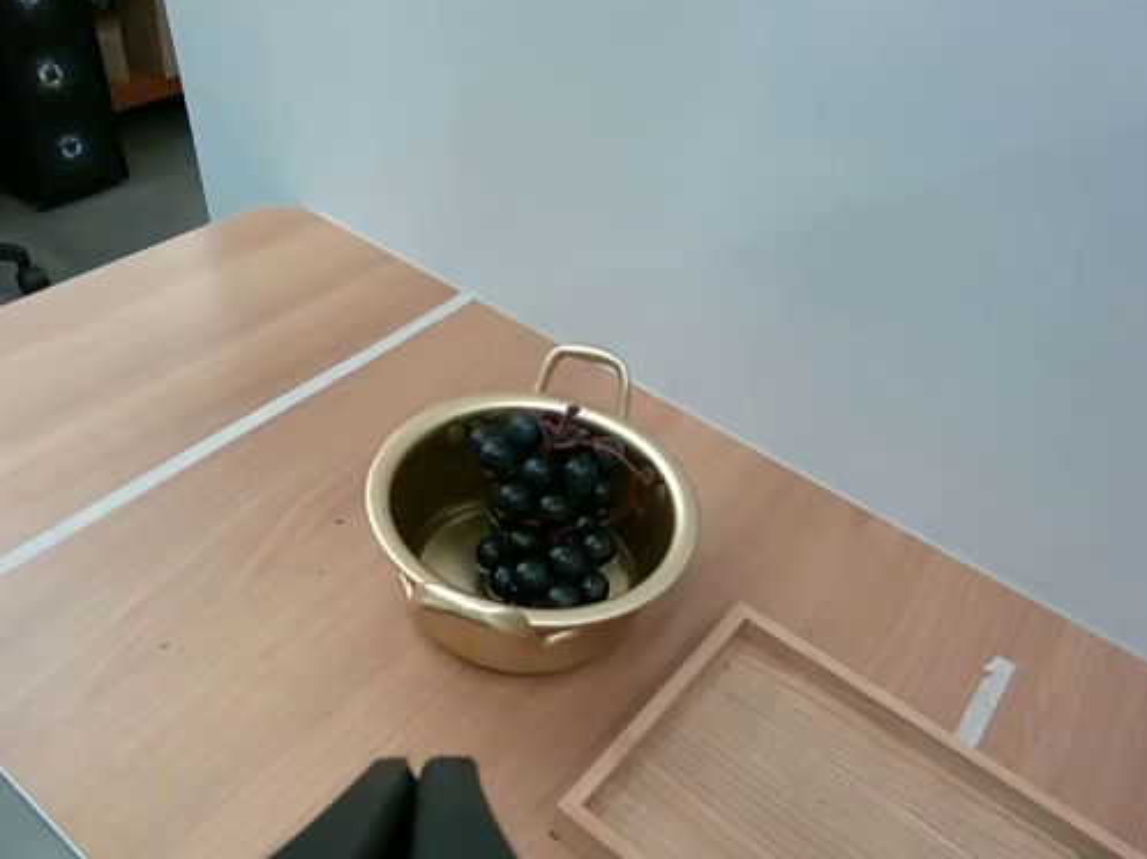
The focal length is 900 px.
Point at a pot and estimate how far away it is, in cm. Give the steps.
Position in the image: (435, 495)
Edges: (477, 398), (601, 654)
Span in the image = √((601 − 477)² + (654 − 398)²) = 284 px
Real span ≈ 15.7 cm
Distance from the camera = focal length × real span / span in the image = 900 × 15.7 / 284 = 49.8 cm
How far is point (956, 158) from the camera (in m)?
0.428
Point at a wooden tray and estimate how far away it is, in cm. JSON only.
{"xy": [861, 848], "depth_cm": 40.3}
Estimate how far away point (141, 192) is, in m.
2.149
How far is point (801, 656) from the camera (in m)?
0.459
